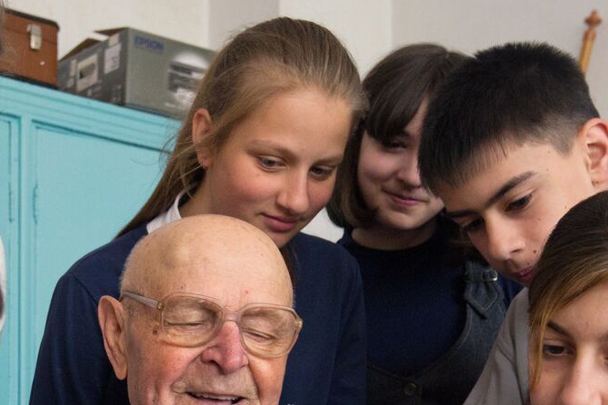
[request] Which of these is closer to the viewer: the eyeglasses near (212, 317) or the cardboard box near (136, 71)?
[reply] The eyeglasses.
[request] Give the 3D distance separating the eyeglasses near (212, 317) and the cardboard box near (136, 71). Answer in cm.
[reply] 160cm.
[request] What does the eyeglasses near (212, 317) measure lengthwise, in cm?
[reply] 16cm.
